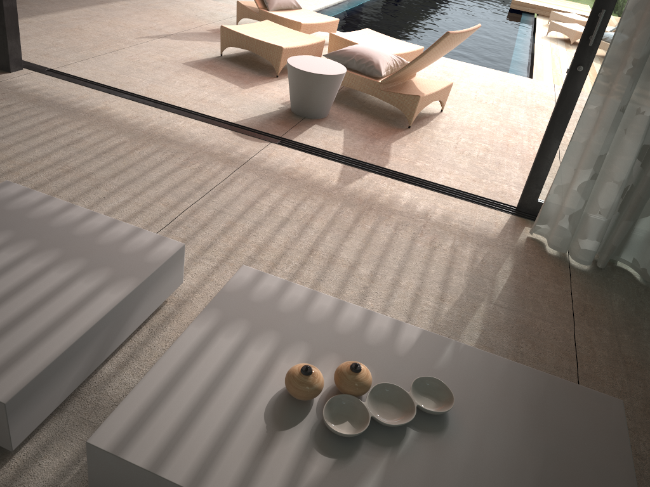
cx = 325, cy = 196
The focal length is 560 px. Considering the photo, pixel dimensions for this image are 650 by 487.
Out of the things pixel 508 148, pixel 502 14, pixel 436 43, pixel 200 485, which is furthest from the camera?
pixel 502 14

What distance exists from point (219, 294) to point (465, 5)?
1297 centimetres

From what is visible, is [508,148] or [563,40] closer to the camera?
[508,148]

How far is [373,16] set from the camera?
10339mm

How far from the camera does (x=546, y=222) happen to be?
10.7 ft

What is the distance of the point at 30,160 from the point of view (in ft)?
10.3

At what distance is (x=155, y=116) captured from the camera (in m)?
3.95

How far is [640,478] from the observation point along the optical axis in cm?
194

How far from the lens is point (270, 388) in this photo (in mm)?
1705

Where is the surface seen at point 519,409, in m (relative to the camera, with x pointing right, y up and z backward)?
(0.62, -0.68, -1.79)

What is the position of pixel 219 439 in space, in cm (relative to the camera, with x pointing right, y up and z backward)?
(-29, -66, -153)

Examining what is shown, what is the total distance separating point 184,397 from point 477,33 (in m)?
10.1

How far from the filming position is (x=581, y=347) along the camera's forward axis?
2.50 metres

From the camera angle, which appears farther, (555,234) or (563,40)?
(563,40)

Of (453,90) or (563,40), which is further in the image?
(563,40)

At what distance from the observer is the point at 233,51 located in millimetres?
5750

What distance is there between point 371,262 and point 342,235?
253mm

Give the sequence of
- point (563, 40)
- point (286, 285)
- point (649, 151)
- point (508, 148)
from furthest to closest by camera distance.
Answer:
point (563, 40)
point (508, 148)
point (649, 151)
point (286, 285)

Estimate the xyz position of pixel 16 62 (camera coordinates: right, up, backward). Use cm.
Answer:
(-233, 101, -424)

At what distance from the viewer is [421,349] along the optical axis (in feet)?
6.44

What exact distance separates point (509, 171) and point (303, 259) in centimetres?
212

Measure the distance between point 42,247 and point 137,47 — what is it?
370cm

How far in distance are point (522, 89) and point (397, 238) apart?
400 centimetres
